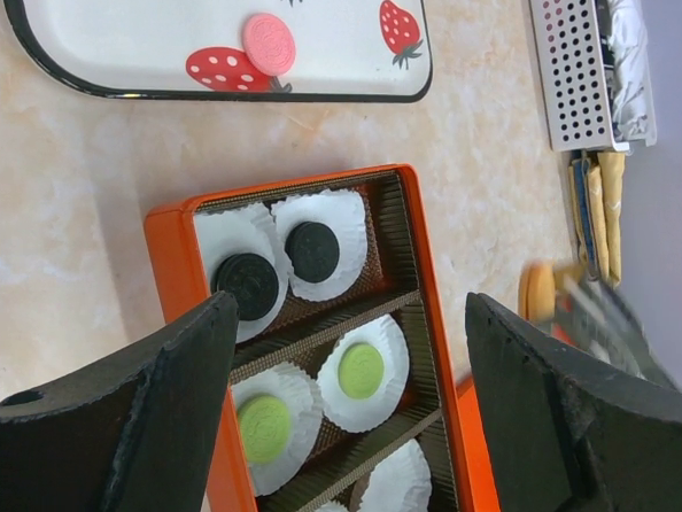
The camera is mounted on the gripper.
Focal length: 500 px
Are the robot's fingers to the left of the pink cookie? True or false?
False.
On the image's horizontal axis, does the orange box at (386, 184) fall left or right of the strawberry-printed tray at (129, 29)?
right
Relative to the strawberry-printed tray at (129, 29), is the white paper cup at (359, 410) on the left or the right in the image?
right
